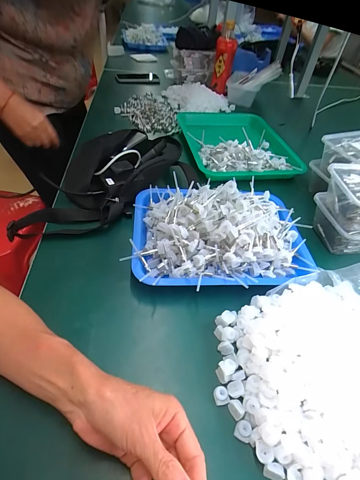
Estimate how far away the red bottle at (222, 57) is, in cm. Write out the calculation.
Endpoints: (232, 20), (219, 94)
True size ≈ 25.0 cm
Size in pixels = √((232 - 219)² + (94 - 20)²) = 75 px
Focal length ≈ 270 px
Distance = focal length · true size / size in pixels = 270 · 25.0 / 75 = 90.0 cm
